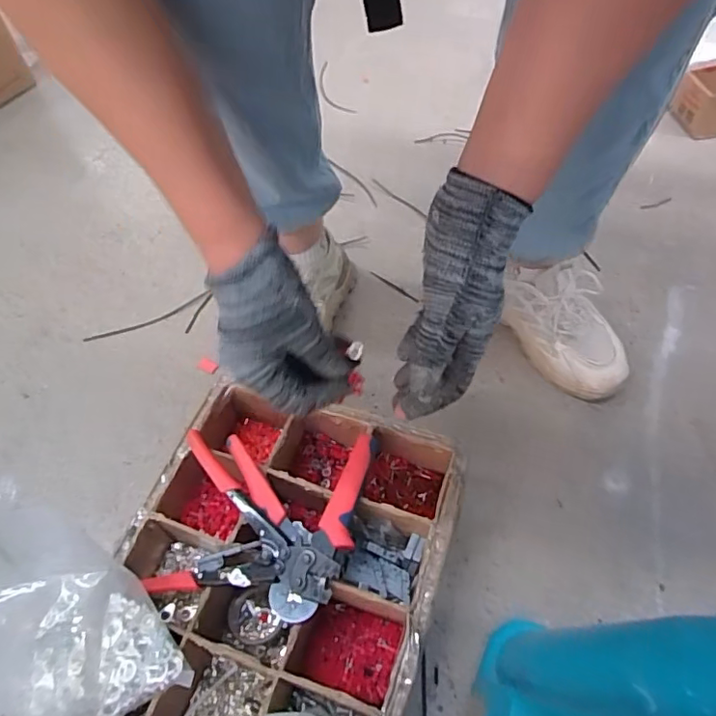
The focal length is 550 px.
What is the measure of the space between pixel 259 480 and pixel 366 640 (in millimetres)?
173

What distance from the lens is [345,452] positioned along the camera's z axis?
0.60 m

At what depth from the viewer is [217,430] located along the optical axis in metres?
0.59

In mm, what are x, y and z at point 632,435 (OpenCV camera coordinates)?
(317, 90, 638)

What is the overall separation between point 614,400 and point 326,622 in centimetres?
41.6

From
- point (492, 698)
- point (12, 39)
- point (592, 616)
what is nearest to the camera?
point (492, 698)

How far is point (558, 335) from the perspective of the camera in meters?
0.65

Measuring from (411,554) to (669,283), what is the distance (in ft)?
1.75

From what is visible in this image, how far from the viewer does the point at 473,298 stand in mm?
321

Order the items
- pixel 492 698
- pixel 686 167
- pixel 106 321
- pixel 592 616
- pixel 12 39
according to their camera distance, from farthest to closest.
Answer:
pixel 12 39 > pixel 686 167 > pixel 106 321 > pixel 592 616 > pixel 492 698

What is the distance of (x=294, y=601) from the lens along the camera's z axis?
451mm

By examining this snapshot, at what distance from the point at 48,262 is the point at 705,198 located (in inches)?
40.00

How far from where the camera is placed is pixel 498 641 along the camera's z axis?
1.706 ft

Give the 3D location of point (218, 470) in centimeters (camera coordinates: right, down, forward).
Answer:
(-12.8, 10.3, 50.7)

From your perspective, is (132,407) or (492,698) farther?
(132,407)

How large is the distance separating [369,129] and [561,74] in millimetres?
795

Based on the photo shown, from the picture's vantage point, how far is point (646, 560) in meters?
0.56

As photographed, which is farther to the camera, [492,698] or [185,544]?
[185,544]

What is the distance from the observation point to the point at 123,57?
31.3 cm

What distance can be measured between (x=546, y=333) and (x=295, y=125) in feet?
1.22

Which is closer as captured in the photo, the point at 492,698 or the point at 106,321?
the point at 492,698

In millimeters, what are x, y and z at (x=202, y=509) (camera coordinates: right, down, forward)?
(-161, 156, 570)

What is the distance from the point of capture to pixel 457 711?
19.52 inches
